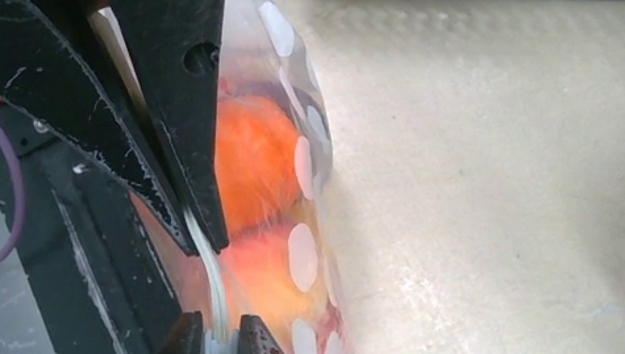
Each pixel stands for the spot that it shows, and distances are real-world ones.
Q: Point column 119, row 123 from point column 362, row 202, distance? No need to be exact. Spell it out.
A: three hundred fourteen millimetres
Q: which of point column 119, row 123 and point column 362, row 202 does the camera see from farther away
A: point column 362, row 202
Q: Report the depth value at point column 490, row 353. No need to be exact. Spell it out.
A: three hundred ninety-seven millimetres
Q: Find the depth of point column 374, row 161. No need to be exact. Spell it out.
A: four hundred thirty millimetres
